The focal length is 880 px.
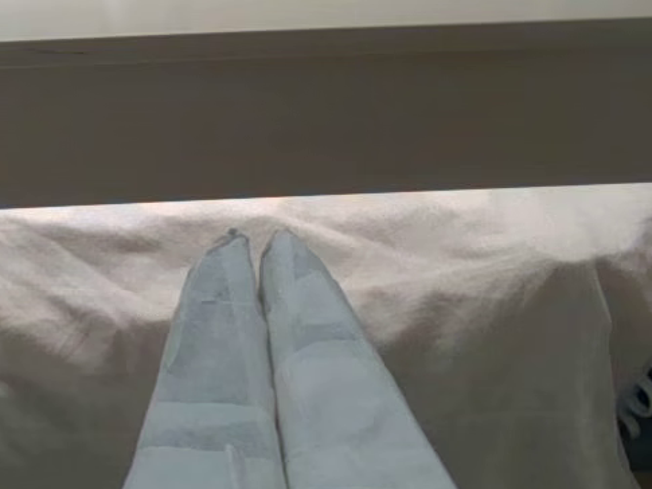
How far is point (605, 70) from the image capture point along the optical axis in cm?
46.9

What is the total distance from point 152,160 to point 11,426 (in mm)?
371

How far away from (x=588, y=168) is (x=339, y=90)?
15.4 cm

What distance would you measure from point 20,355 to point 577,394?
467 mm

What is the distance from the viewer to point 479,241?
766 millimetres

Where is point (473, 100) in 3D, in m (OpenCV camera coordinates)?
(0.072, -0.073, 0.468)

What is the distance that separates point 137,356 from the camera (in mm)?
716

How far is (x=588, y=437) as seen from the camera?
0.767 meters

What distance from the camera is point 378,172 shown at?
49.2cm

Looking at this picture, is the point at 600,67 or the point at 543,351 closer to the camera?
the point at 600,67

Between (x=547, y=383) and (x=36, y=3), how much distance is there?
51.6 centimetres

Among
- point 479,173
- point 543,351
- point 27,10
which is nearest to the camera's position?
point 27,10

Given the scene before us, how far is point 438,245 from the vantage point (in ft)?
2.537

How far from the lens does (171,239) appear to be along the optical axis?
75.3 cm

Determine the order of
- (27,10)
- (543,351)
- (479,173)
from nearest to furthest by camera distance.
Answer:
(27,10) → (479,173) → (543,351)

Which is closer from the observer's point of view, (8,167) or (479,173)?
(8,167)

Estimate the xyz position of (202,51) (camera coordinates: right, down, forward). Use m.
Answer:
(-0.061, -0.093, 0.424)

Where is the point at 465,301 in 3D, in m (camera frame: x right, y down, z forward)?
(0.111, 0.048, 0.743)

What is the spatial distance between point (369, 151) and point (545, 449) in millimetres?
399

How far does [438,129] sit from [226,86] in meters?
0.116

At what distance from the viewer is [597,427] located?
768 mm

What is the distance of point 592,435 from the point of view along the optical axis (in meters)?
0.768
